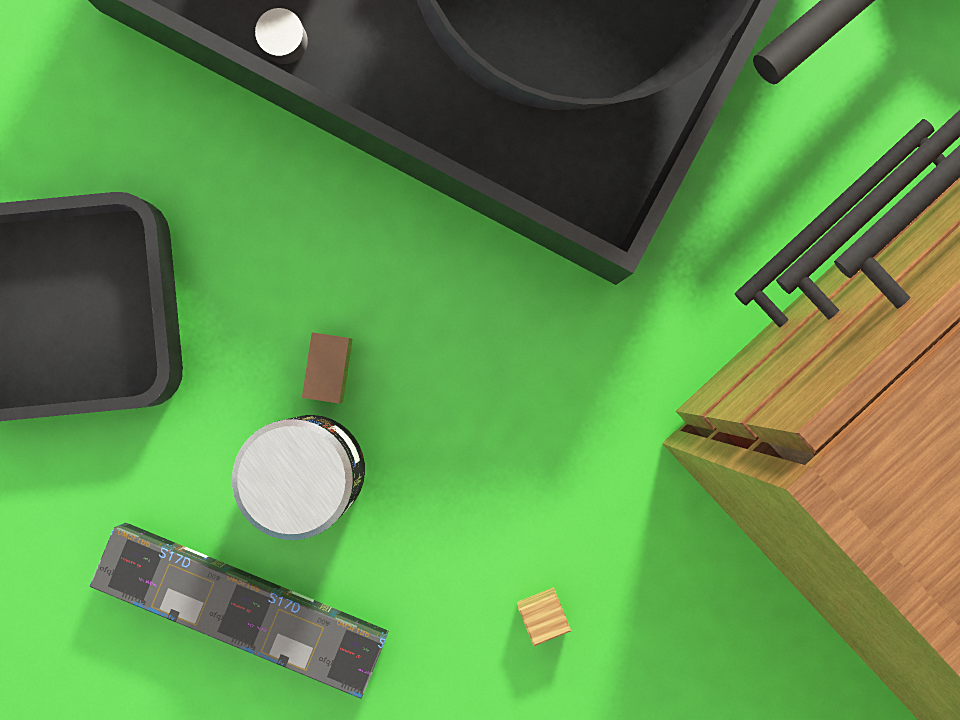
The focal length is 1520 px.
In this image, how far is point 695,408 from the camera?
0.950 meters

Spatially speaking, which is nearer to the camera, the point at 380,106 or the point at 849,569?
the point at 849,569

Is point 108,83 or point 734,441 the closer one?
point 734,441

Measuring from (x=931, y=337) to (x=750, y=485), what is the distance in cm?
13.5

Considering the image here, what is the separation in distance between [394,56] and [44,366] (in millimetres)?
318

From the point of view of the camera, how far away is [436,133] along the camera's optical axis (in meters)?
1.036

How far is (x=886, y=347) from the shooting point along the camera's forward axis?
63.4cm

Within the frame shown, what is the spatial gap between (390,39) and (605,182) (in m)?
0.176

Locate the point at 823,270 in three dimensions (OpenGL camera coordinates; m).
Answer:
(0.235, 0.061, -1.038)

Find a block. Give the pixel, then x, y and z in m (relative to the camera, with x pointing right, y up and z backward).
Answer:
[543,616], at (0.042, -0.169, -1.003)

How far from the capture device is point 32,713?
103.5cm

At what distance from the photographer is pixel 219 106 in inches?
40.91

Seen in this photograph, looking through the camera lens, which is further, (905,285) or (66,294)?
(66,294)

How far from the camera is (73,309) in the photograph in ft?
3.395

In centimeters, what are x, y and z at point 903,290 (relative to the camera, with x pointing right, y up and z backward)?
(19.2, 3.2, -68.9)

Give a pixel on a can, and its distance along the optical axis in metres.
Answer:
(298, 476), 0.927 metres

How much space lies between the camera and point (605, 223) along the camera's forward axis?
3.397 ft

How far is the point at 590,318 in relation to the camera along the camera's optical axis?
40.85 inches

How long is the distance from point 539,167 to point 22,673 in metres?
0.493
